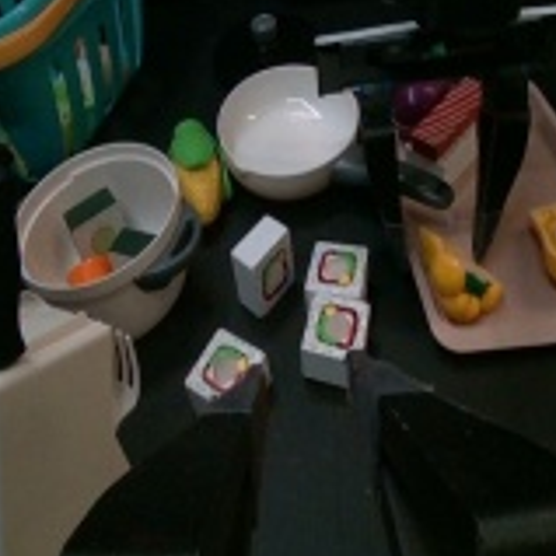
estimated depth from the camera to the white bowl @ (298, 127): 407 millimeters
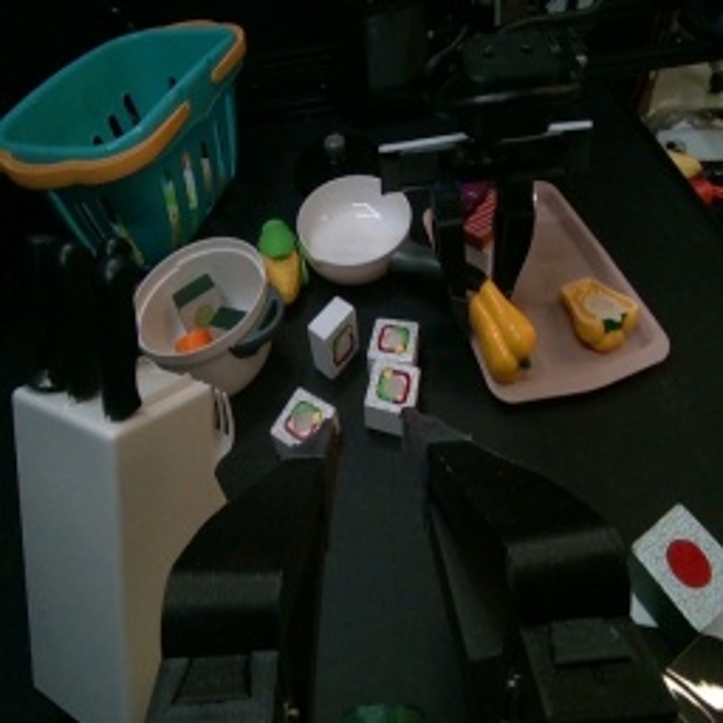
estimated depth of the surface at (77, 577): 187 millimeters
